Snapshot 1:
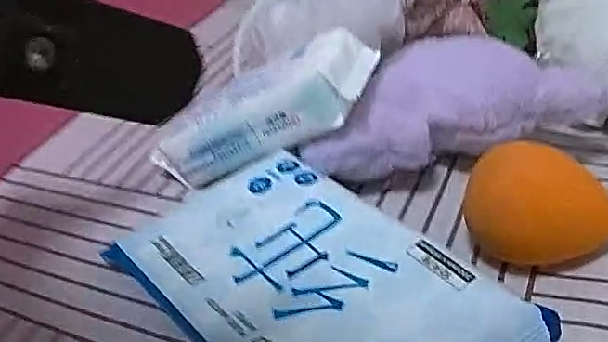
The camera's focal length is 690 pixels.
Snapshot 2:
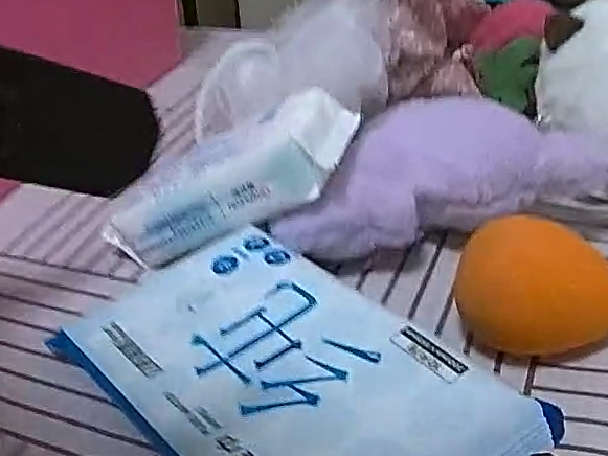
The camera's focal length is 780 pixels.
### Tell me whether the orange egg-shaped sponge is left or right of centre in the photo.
right

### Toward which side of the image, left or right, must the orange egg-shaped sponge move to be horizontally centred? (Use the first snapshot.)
left

